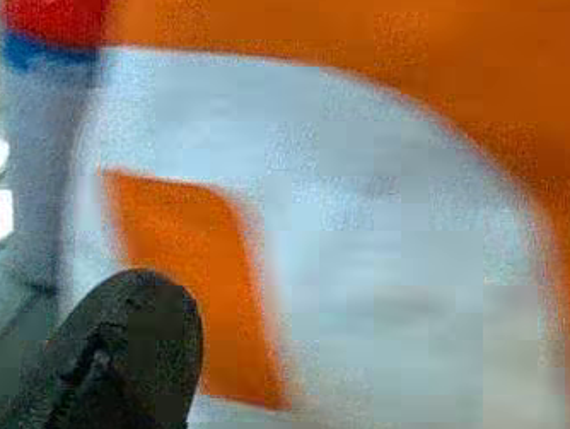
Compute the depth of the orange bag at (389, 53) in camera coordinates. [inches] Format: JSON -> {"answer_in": 5.5}
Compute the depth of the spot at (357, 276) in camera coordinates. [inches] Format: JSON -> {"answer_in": 6.3}
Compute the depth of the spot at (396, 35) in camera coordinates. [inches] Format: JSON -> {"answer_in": 5.5}
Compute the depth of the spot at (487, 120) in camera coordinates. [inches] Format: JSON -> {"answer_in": 5.3}
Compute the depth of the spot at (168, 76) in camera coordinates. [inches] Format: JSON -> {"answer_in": 6.8}
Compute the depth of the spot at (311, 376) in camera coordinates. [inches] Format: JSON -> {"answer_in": 6.8}
